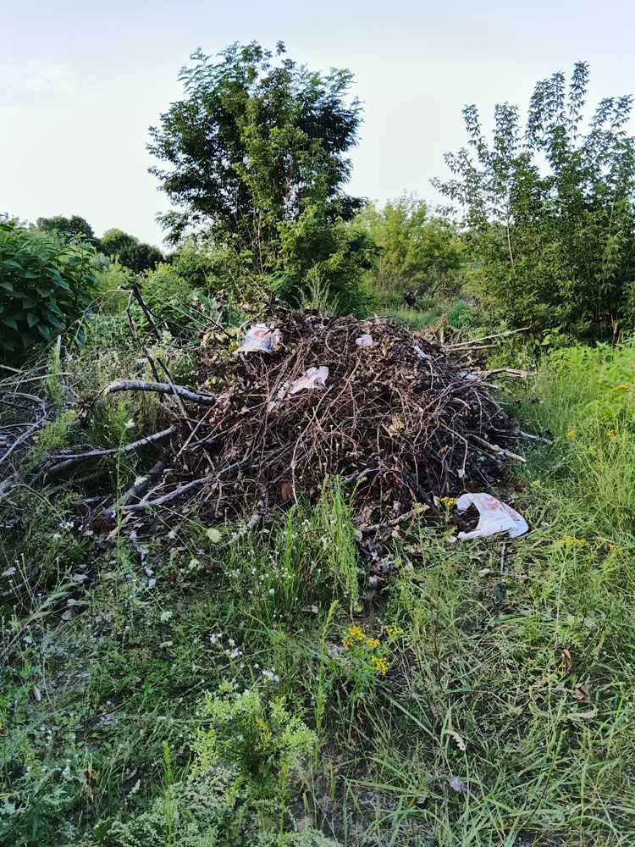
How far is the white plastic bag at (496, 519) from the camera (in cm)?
242.2
